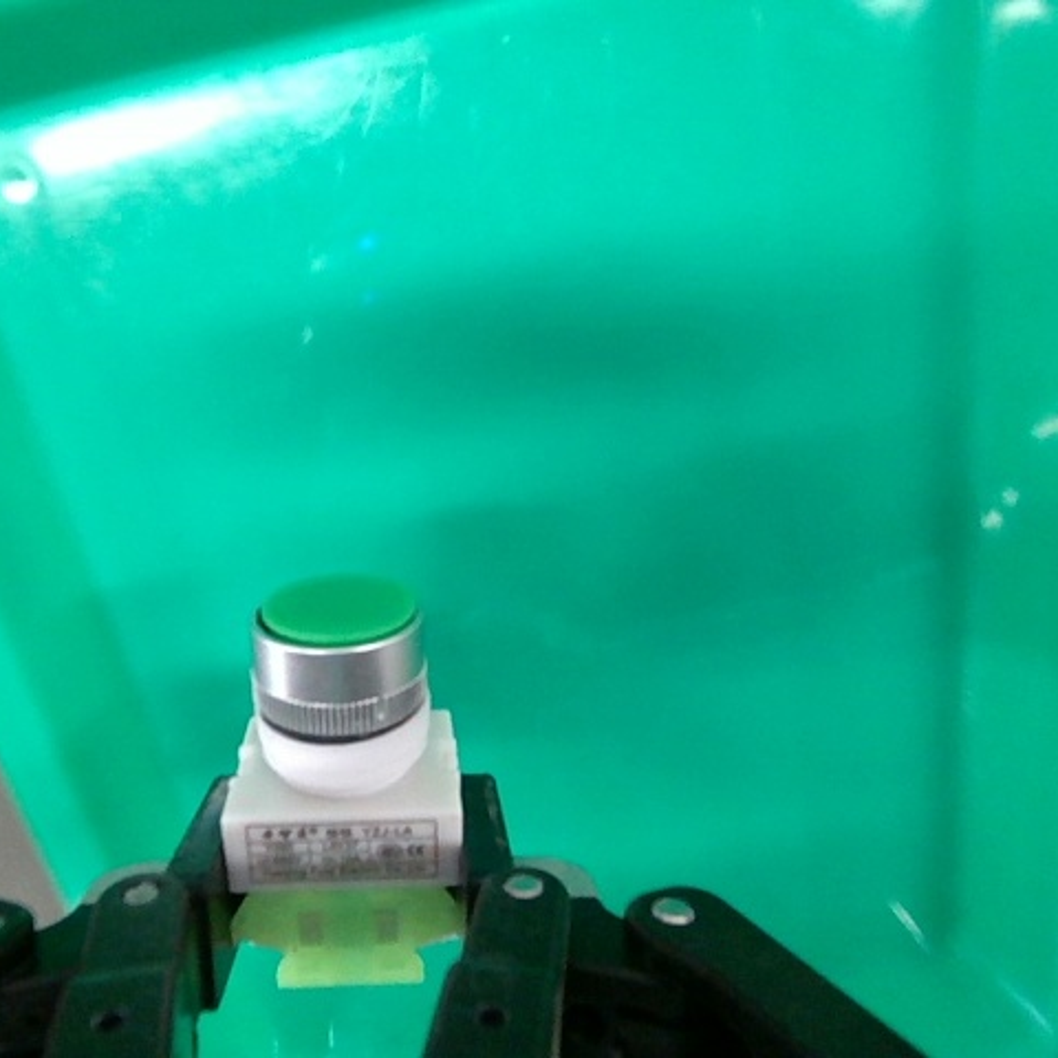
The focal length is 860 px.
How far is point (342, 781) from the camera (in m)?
0.13
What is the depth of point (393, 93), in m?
0.17
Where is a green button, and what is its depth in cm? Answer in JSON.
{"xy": [327, 611], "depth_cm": 13.7}
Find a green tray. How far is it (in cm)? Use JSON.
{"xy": [660, 331], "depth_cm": 19.2}
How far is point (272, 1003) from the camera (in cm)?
25.7
